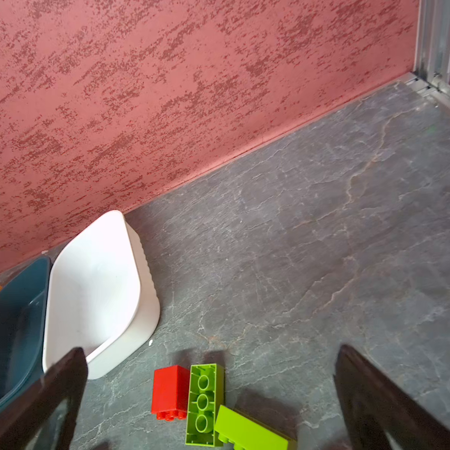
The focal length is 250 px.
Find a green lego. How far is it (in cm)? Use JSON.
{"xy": [207, 374], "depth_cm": 28.1}
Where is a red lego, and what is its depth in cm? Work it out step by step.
Pixel: (170, 396)
Endpoints: (152, 391), (188, 394)
Size in pixels = √((188 - 152)² + (394 - 391)²) = 36 px
True size ≈ 3.9 cm
Distance = focal length × true size / size in pixels = 250 × 3.9 / 36 = 27.1 cm
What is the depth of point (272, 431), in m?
0.23
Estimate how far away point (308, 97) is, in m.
0.44
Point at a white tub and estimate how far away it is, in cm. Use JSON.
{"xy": [102, 306], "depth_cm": 42.9}
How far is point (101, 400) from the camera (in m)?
0.33
